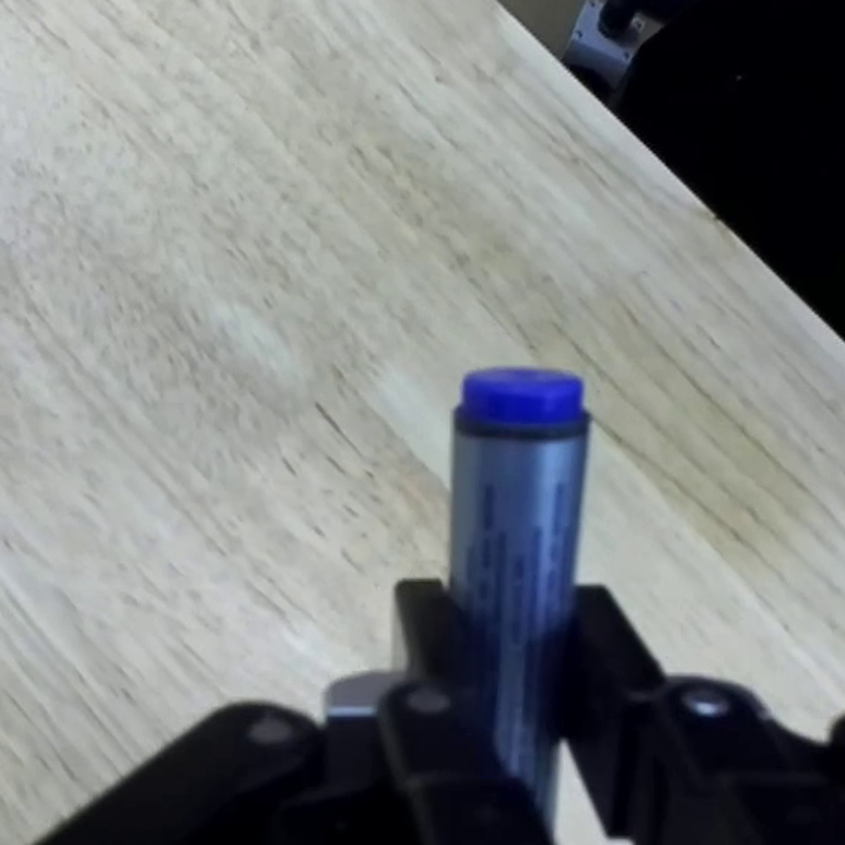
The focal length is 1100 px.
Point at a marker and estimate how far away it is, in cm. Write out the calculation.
Pixel: (522, 423)
Edge pixels: (449, 586), (573, 596)
Size in the image = √((573 − 449)² + (596 − 586)²) = 124 px
Real size ≈ 1.7 cm
Distance = focal length × real size / size in the image = 1100 × 1.7 / 124 = 15.1 cm
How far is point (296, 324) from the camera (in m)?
0.322
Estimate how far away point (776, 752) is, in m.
0.119
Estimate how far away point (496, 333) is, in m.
0.332
